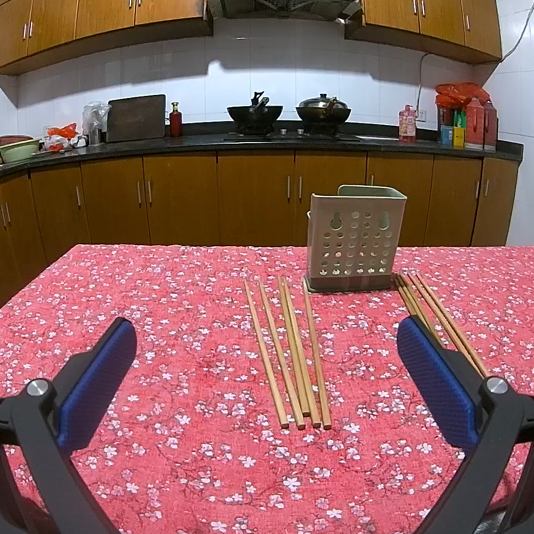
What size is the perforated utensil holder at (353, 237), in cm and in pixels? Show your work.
Physical size ≈ 15.8 cm
Edge pixels: (354, 290), (357, 185)
Size in the image = √((357 - 354)² + (290 - 185)²) = 105 px
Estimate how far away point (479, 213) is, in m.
1.689
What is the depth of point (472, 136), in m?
1.740
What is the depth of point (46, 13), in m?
1.278
